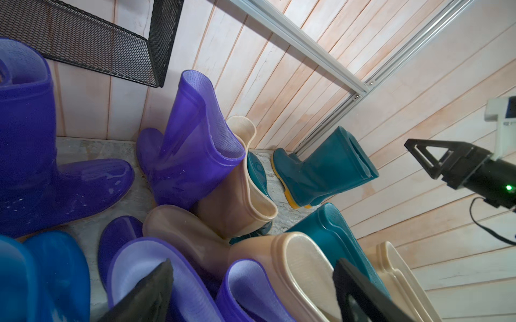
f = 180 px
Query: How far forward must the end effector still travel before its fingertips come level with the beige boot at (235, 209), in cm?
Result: Around 14.1 cm forward.
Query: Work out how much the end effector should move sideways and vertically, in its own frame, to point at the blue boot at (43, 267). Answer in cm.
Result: It's 27.6 cm left and 13.2 cm down.
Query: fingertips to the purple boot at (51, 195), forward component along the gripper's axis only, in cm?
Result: That'd be 14.7 cm.
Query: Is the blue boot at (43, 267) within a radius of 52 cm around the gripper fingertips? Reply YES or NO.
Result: YES
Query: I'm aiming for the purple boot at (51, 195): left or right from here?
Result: Left, no doubt.
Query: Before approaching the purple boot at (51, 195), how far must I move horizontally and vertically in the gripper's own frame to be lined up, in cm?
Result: Go 28.6 cm left and 6.3 cm down.
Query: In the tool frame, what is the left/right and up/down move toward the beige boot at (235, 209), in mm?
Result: It's 26 mm left and 83 mm down.
